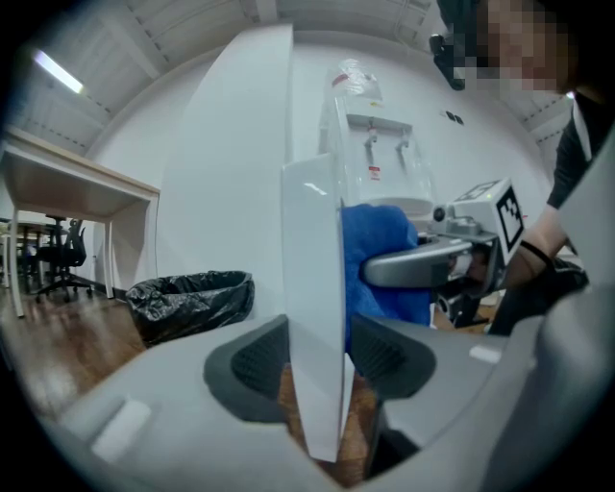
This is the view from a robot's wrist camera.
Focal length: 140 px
What's the depth of pixel (354, 148) in this frame (metres)?
0.371 m
Can you tell how far pixel (402, 254) is from the camera (metres)?
0.115 m
Checking: how far is pixel (390, 258) from my camera right now (metres)?
0.114 m
what depth is pixel (275, 264) at
Measure in metres.
0.387 m
